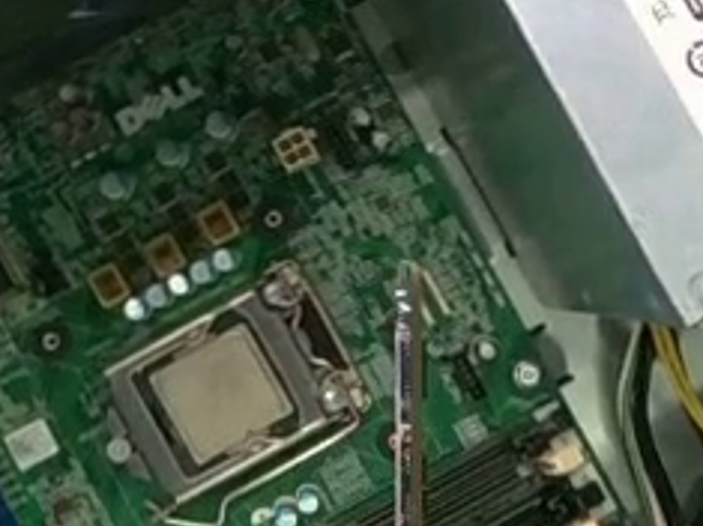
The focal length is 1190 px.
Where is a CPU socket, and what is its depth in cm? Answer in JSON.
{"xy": [240, 393], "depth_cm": 34.4}
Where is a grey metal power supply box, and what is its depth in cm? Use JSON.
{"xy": [698, 4], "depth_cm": 21.1}
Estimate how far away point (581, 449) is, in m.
0.347
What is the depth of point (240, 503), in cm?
34.8
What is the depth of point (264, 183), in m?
0.351
